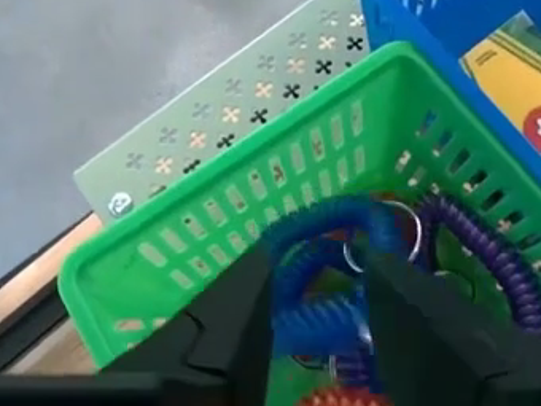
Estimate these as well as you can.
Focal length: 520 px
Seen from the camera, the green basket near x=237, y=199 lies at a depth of 5.7 inches.
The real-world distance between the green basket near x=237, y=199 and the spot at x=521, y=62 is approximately 3.7 inches.
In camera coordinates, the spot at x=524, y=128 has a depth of 6.0 inches.
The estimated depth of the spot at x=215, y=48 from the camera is 52.9 inches.
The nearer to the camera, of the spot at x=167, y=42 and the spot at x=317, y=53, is the spot at x=317, y=53.
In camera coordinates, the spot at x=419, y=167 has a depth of 6.2 inches.
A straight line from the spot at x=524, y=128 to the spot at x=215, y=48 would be 50.1 inches long.
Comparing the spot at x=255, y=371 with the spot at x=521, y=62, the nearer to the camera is the spot at x=255, y=371.
